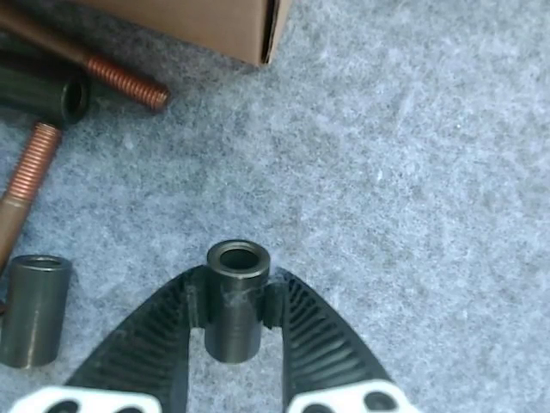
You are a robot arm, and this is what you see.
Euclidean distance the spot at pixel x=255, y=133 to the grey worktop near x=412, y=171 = 5.3 centimeters
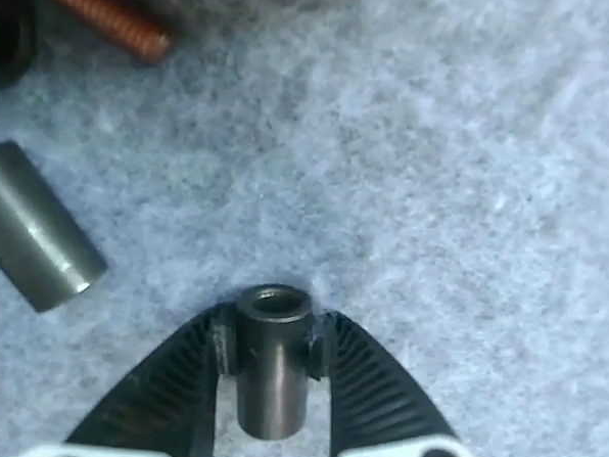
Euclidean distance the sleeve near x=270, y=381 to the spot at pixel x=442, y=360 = 4.8 centimeters
